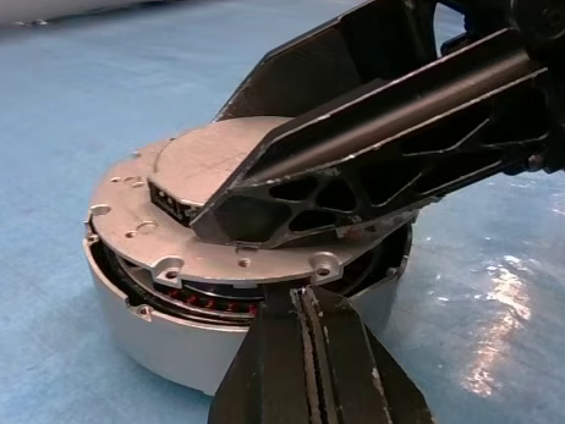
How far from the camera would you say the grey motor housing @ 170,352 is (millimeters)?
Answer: About 117 mm from the camera.
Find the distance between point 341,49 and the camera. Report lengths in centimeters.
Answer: That's 14.3 cm.
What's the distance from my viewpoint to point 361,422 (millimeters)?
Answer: The depth is 60 mm.
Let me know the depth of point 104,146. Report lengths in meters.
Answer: It's roughly 0.271 m from the lens.
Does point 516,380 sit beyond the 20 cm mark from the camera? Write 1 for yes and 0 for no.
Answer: 0
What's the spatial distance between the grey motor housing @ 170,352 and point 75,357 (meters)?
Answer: Roughly 0.042 m.
